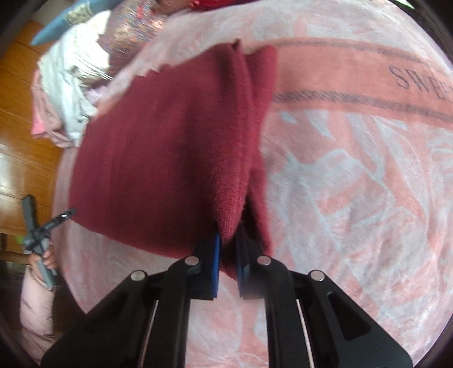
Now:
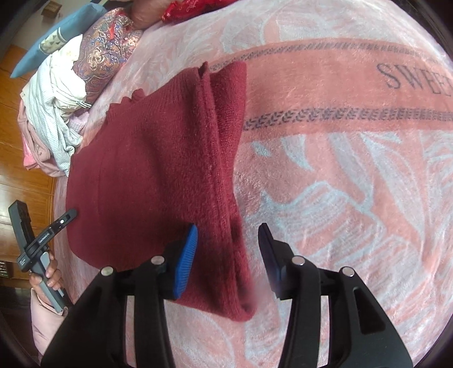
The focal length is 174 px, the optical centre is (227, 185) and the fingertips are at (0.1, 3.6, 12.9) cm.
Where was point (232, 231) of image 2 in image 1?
[257, 183]
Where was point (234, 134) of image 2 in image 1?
[265, 103]
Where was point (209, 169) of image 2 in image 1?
[241, 129]
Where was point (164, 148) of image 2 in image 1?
[192, 115]
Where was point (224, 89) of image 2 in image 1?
[257, 64]
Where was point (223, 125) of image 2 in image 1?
[255, 94]
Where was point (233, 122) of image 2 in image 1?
[265, 93]
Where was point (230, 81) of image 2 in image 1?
[262, 59]
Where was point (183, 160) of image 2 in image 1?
[213, 123]
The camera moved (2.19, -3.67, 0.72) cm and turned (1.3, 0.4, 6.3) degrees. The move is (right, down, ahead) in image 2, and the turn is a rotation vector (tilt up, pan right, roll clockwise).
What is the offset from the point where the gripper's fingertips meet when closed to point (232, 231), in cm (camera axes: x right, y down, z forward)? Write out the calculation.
Match in image 1: (257, 183)
Lens distortion: small
Without the rotation = (257, 183) rotated by (-1.3, -0.4, -6.3) degrees = (256, 184)
Parallax in y = 184 - 231 = -47 px
Pixels from centre = 184 - 185 = -1 px
Depth = (focal length × move down - pixels from centre × move ahead) / parallax = (174 × (-3.67) - (-1) × 0.72) / (-47) = (-638.58 - (-0.72)) / (-47) = -637.86 / (-47) = 13.6 cm
Right of the camera = (x - centre x) × depth / focal length = (232 - 227) × 13.6 / 174 = 0.4 cm
Down from the camera = (y - centre y) × depth / focal length = (231 - 185) × 13.6 / 174 = 3.6 cm
Offset = (right, down, depth) - fingertips = (0.4, 3.6, 13.6) - (0.1, 3.6, 12.9) = (0.3, 0.0, 0.7) cm
If I closed now, would that point be between the fingertips? maybe
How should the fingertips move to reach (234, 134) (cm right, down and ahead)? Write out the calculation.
Match in image 1: (265, 103)
Lens distortion: too large to triangulate
Estimated depth ≈ 14.7 cm
Right of the camera = (x - centre x) × depth / focal length = (234 - 227) × 14.7 / 174 = 0.6 cm
Down from the camera = (y - centre y) × depth / focal length = (134 - 185) × 14.7 / 174 = -4.3 cm
Offset = (right, down, depth) - fingertips = (0.6, -4.3, 14.7) - (0.1, 3.6, 12.9) = (0.5, -7.9, 1.8) cm
If I closed now, would that point be between the fingertips? no
